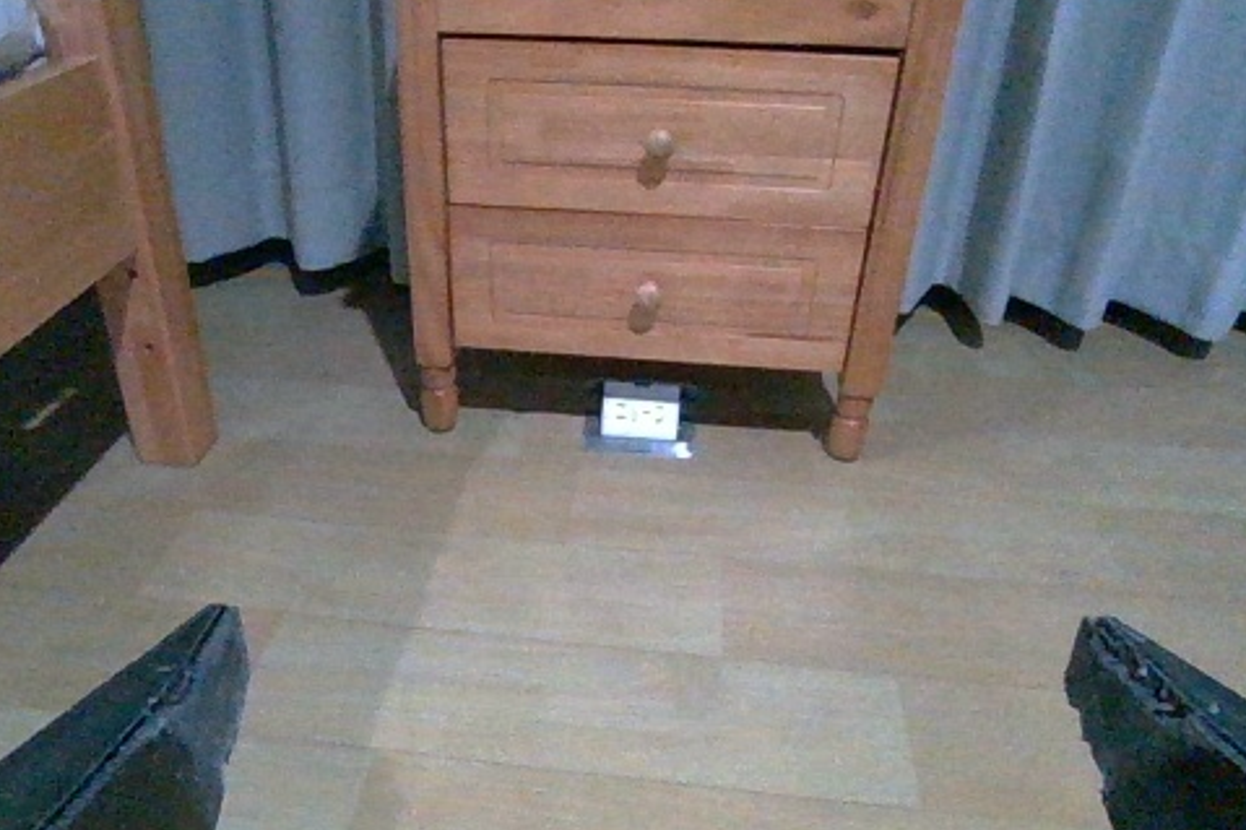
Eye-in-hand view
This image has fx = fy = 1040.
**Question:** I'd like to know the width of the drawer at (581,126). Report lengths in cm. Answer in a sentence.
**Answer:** The drawer at (581,126) is approximately 13.7 cm in width.

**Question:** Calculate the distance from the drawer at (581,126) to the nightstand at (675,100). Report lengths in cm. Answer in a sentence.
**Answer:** The direct distance between the drawer at (581,126) and the nightstand at (675,100) works out to 8.1 cm.

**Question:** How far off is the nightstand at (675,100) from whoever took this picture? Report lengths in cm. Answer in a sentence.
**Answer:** Looking through the camera, the nightstand at (675,100) is about 85.5 cm away.

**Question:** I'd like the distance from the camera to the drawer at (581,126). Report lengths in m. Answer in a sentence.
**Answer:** In camera coordinates, the drawer at (581,126) has a depth of 0.876 m.

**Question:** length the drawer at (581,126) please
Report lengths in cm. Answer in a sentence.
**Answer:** The length of the drawer at (581,126) is about 36.8 cm.

